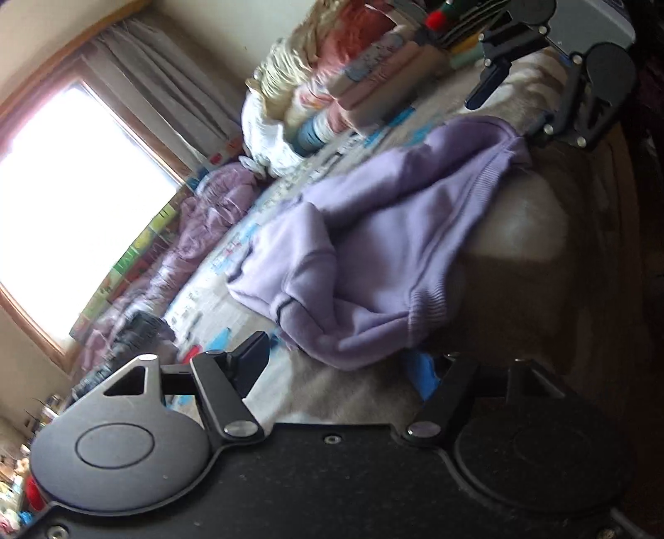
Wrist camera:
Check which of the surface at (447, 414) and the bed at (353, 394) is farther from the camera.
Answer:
bed at (353, 394)
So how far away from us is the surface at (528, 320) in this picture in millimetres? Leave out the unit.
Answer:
121
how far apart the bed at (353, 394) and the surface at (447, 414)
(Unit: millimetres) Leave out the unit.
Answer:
89
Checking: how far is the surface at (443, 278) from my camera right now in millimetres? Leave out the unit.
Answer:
143
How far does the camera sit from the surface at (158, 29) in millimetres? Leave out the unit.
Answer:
1469
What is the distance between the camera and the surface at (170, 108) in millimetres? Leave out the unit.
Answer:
1625
